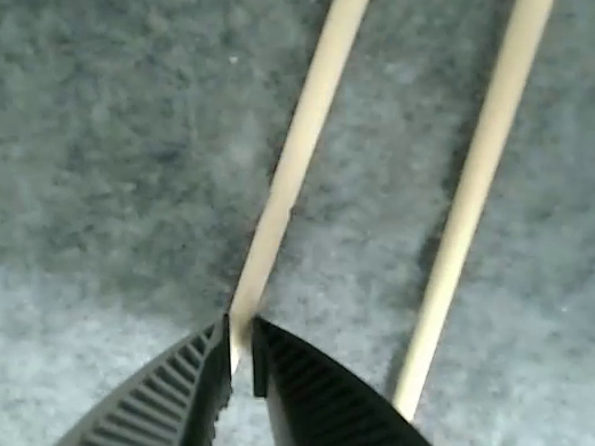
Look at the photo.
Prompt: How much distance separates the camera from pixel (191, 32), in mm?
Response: 123 mm

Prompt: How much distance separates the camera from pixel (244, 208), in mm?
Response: 137 mm

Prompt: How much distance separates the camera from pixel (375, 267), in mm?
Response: 142 mm

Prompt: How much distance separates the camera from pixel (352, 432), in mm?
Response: 87 mm

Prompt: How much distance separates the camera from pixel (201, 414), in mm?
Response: 100 mm

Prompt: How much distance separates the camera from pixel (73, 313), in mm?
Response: 145 mm

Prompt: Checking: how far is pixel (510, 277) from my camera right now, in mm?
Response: 142 mm

